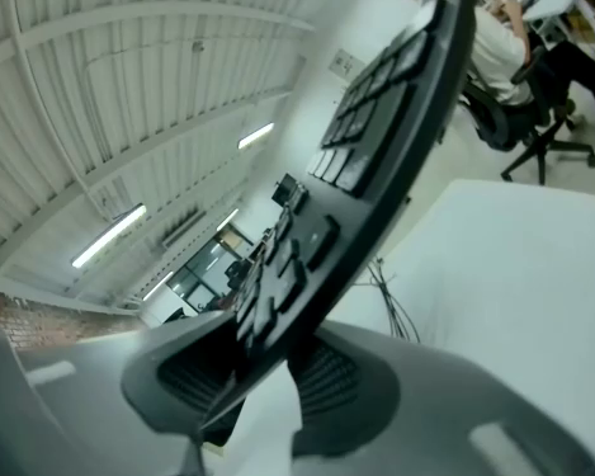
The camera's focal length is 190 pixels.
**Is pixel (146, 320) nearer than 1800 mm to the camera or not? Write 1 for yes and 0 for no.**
0

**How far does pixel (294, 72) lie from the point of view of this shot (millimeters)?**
Around 3278 mm.

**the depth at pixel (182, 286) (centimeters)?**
Depth: 420.6 cm.

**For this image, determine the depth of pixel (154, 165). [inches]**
Depth: 81.9 in.

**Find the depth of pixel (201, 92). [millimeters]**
It's roughly 1873 mm from the lens.

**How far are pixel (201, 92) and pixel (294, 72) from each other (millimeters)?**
It comes to 2457 mm.

